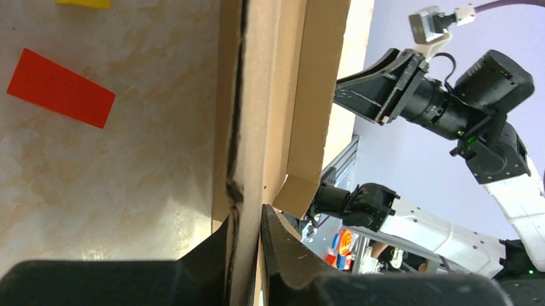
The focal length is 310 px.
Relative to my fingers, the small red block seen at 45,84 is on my left.
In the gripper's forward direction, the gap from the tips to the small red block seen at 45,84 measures 56 mm.
